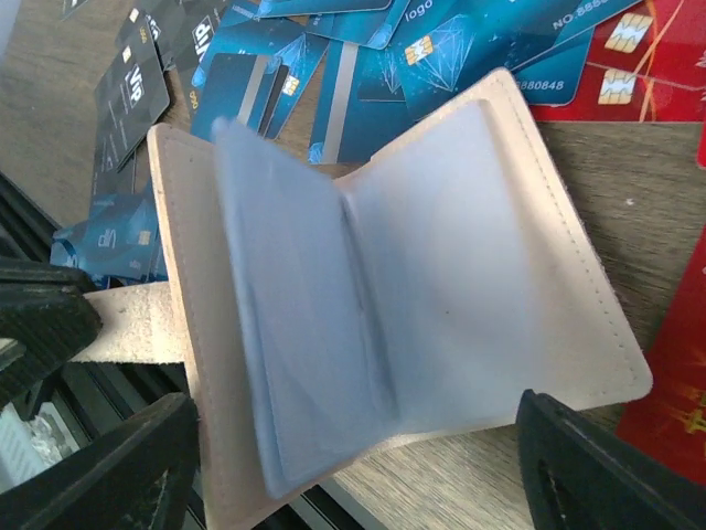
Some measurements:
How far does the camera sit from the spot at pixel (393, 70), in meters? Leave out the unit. 0.173
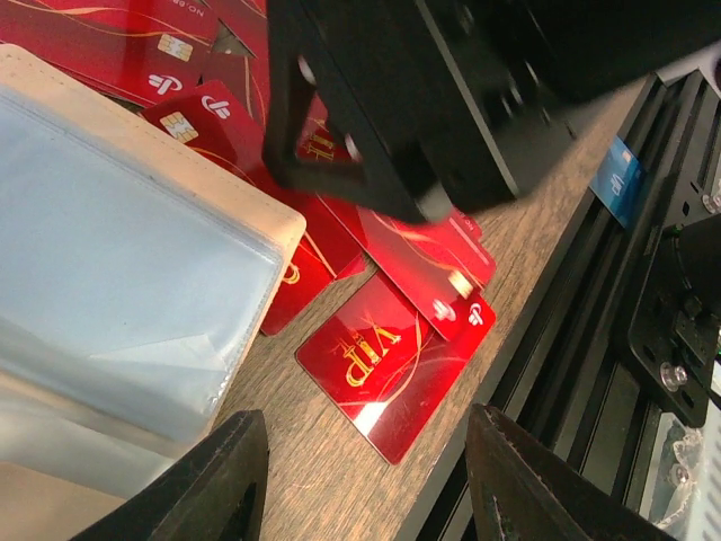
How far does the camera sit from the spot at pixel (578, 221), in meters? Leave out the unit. 0.290
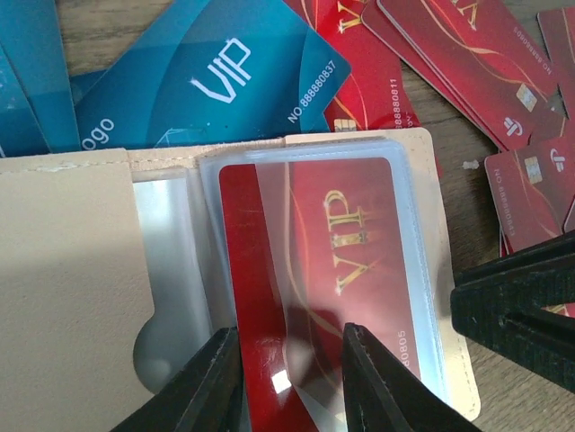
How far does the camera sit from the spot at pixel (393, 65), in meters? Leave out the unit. 0.128
